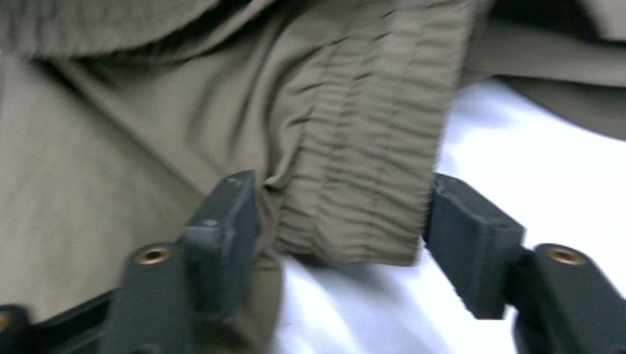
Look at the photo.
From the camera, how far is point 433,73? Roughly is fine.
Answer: 9 centimeters
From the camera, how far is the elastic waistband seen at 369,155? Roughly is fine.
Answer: 10 centimeters
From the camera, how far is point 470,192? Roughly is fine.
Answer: 8 centimeters
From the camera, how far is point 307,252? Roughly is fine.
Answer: 11 centimeters
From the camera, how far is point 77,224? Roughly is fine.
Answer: 13 centimeters
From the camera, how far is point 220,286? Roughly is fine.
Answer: 7 centimeters
